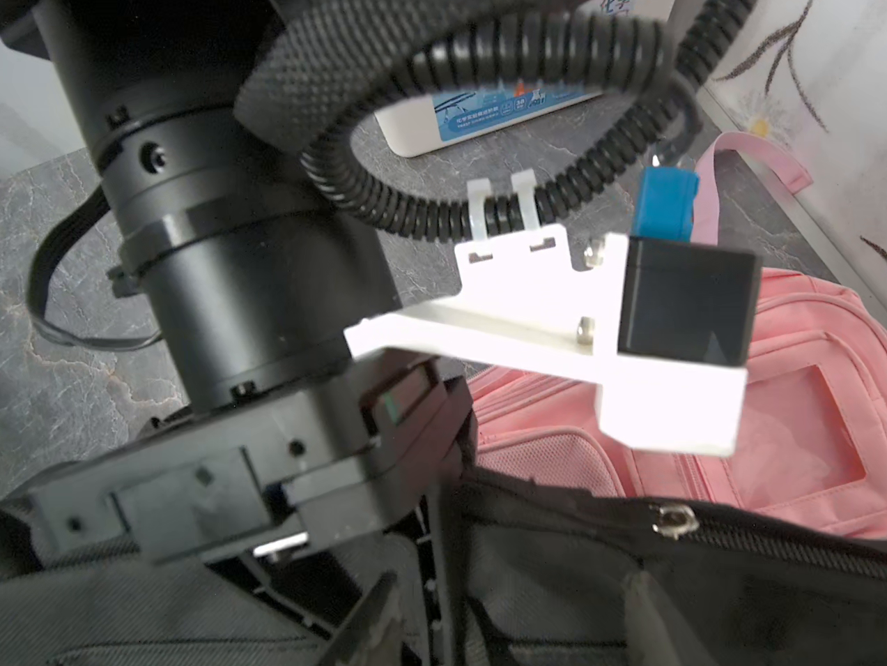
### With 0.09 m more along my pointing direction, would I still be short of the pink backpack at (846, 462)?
yes

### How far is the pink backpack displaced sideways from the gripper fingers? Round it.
right 0.20 m

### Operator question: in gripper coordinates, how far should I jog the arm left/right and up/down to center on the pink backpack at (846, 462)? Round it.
right 0.20 m, down 0.10 m

